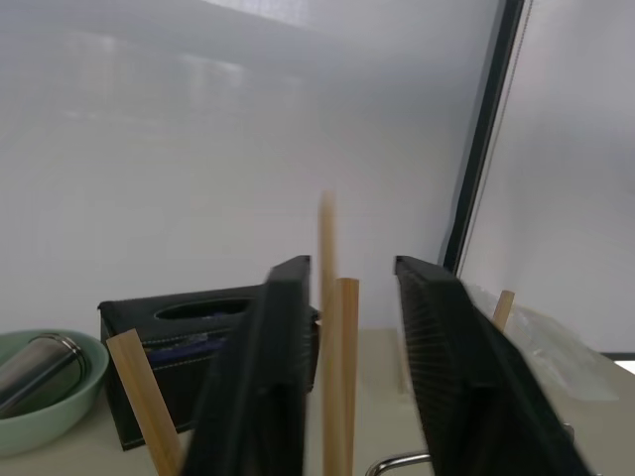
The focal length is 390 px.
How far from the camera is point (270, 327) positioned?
6.7 centimetres

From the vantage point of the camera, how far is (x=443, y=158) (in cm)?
84.5

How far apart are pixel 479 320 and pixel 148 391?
10.8cm

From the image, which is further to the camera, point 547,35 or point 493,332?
point 547,35

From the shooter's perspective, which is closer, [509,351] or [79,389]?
[509,351]

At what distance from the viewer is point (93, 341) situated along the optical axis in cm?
38.8

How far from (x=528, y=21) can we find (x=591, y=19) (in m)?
0.167

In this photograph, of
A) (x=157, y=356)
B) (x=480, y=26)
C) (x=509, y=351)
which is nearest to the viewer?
(x=509, y=351)

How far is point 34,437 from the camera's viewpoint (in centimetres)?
30.8

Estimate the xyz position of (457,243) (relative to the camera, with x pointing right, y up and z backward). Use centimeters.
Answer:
(31.9, -1.0, -89.5)

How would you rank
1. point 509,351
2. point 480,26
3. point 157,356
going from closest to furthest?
point 509,351 < point 157,356 < point 480,26

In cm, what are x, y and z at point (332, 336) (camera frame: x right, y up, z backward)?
(0.4, -3.0, -12.0)

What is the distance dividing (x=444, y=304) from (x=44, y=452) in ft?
1.254

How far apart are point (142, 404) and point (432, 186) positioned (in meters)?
0.811

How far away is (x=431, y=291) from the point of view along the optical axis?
0.075 m

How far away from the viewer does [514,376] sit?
0.061 m

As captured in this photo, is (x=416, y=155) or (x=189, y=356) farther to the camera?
(x=416, y=155)

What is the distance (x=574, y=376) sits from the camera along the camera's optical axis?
0.482 metres

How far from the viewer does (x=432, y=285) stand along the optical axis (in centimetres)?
7.7

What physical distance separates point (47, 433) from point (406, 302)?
0.360 metres

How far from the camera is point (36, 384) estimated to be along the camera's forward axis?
13.28 inches

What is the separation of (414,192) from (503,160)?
0.773 feet

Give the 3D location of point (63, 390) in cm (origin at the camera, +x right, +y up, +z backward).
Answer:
(-23.4, -13.9, -35.1)
